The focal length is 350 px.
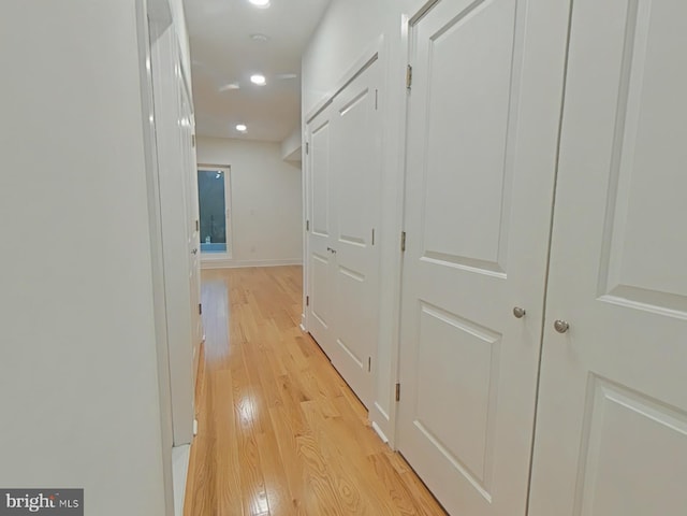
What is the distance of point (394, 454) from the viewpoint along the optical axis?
1724mm

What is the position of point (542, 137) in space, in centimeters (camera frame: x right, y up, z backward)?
(54, 33, -94)

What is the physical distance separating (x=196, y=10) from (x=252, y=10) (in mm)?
407

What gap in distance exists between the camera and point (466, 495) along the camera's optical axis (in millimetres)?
1265

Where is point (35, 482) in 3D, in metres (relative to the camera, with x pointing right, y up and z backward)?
(-0.34, -0.25, -0.39)

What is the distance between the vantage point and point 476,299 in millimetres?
1200

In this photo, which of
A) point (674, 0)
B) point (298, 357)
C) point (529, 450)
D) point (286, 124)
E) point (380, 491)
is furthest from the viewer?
point (286, 124)

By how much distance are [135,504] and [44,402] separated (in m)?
0.47

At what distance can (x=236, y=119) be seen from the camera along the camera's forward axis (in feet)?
18.4

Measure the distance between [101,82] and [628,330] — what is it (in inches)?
45.3

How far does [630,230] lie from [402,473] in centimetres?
138

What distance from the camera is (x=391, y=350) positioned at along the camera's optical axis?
1.77 metres

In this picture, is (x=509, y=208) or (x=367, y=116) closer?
(x=509, y=208)

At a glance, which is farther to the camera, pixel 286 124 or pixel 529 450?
pixel 286 124

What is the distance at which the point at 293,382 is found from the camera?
2.47 metres

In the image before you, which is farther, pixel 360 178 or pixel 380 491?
pixel 360 178

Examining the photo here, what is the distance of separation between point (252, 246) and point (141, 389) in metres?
6.82

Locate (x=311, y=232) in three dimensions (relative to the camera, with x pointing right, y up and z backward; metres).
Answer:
(-0.29, 0.23, -3.26)

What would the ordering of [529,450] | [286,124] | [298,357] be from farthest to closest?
[286,124], [298,357], [529,450]

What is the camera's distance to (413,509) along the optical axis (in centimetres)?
140

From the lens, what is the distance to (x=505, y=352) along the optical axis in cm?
109

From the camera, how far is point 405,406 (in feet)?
5.44

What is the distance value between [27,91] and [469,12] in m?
1.30
